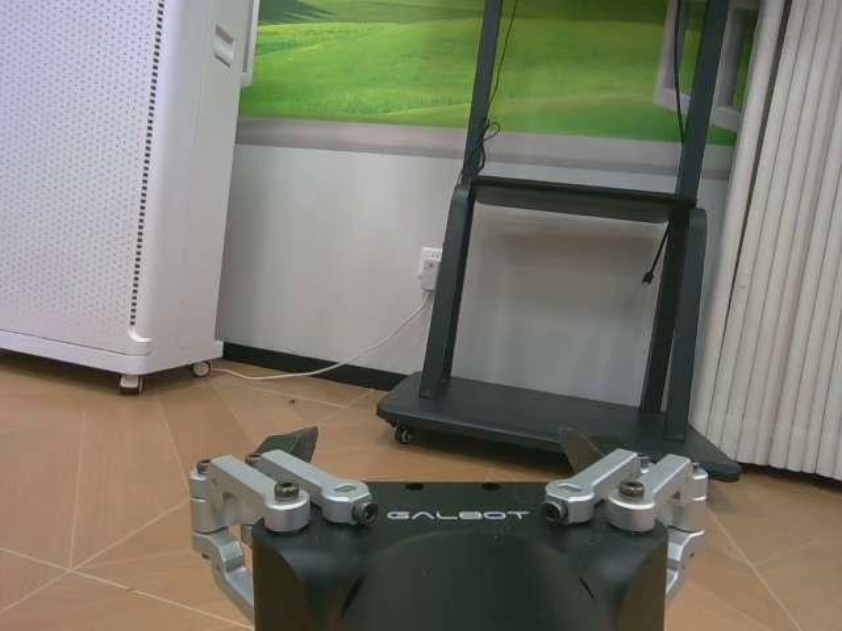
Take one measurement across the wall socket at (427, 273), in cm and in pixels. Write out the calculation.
Real size: about 12.0 cm
Opposite edges: (426, 290), (431, 248)
Apparent size = sqrt((431 - 426)^2 + (290 - 248)^2) = 42 px
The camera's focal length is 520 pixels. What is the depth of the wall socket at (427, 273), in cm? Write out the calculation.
Distance = focal length * real size / apparent size = 520 * 12.0 / 42 = 148.6 cm
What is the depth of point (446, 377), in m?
1.335
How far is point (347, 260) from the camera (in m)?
1.524
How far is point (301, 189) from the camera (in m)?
1.546
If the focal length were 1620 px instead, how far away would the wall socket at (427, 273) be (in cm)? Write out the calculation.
Distance = focal length * real size / apparent size = 1620 * 12.0 / 42 = 462.9 cm
